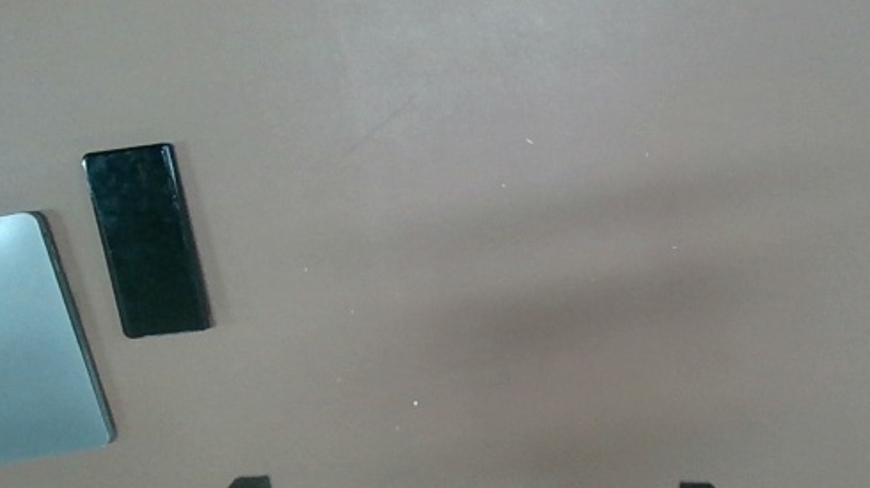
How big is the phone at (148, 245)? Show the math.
Real size ≈ 15.7 cm
Edges: (126, 148), (168, 332)
Size in pixels = √((168 − 126)² + (332 − 148)²) = 189 px
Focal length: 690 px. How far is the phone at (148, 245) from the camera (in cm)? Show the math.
Depth = focal length × real size ÷ size in pixels = 690 × 15.7 ÷ 189 = 57.3 cm
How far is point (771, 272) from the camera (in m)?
0.57
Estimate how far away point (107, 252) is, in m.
0.57
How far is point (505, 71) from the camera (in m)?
0.54
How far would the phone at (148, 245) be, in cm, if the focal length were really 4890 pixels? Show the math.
Depth = focal length × real size ÷ size in pixels = 4890 × 15.7 ÷ 189 = 406.2 cm
